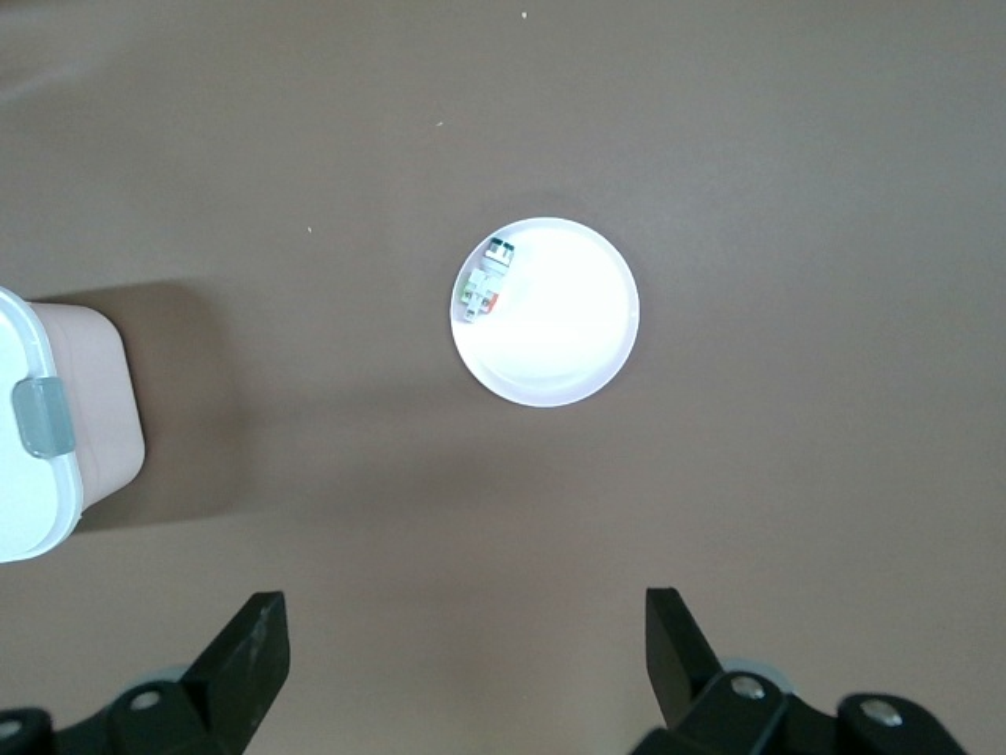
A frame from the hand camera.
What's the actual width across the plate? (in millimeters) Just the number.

185

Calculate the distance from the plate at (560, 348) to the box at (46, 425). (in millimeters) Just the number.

451

